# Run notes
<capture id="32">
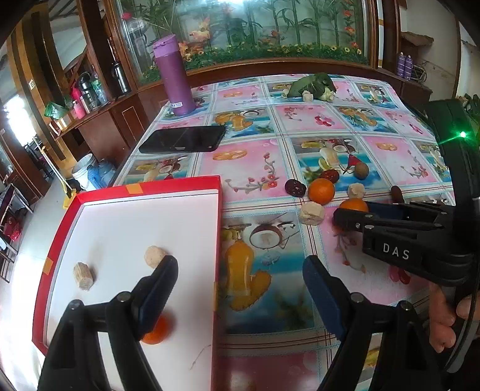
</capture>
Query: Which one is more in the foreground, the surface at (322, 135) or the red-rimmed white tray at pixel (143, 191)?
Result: the red-rimmed white tray at pixel (143, 191)
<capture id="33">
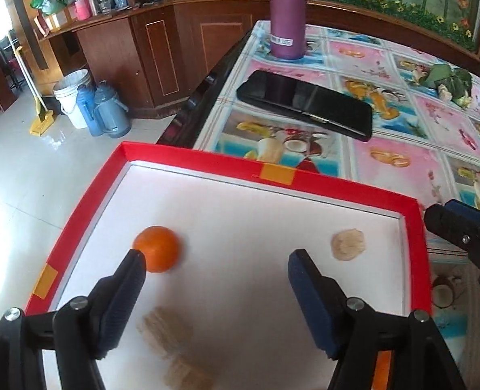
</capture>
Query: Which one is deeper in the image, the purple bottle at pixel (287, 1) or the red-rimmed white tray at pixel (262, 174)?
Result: the purple bottle
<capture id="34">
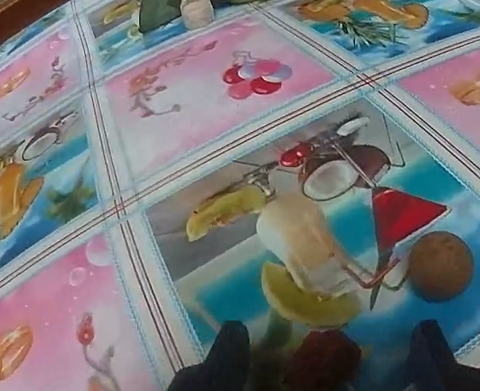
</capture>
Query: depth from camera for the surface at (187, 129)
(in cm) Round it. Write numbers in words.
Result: twenty-two centimetres
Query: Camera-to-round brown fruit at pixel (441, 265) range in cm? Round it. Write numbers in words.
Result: twelve centimetres
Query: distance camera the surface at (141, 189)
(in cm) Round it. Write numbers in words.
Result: twenty centimetres
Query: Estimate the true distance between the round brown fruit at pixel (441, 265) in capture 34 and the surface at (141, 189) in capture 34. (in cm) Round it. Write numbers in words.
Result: fourteen centimetres
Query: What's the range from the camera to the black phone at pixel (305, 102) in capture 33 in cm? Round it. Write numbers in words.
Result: twenty-seven centimetres
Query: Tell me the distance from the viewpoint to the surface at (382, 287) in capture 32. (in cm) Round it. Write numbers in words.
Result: thirteen centimetres
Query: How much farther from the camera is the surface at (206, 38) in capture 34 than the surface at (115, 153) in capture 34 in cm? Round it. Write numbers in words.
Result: seven centimetres
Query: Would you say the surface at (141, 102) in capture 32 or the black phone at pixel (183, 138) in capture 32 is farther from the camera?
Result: the surface at (141, 102) in capture 32
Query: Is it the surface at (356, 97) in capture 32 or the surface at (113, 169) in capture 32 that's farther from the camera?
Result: the surface at (113, 169) in capture 32
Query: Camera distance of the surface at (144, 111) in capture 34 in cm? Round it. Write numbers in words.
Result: twenty-five centimetres
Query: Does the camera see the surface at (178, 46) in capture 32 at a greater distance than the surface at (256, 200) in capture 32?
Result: yes
